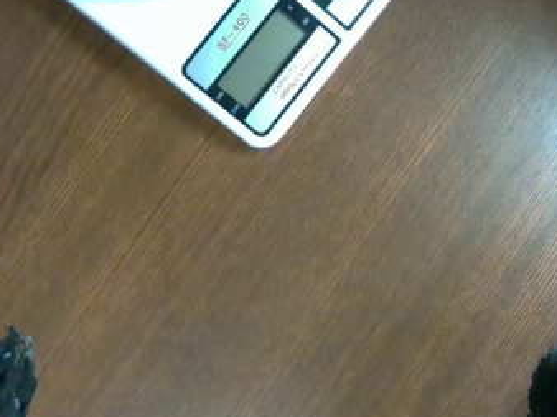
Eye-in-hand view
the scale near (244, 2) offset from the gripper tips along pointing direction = 21.9 centimetres.
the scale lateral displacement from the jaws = Left: 2.4 centimetres.
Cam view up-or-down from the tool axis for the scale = Up.
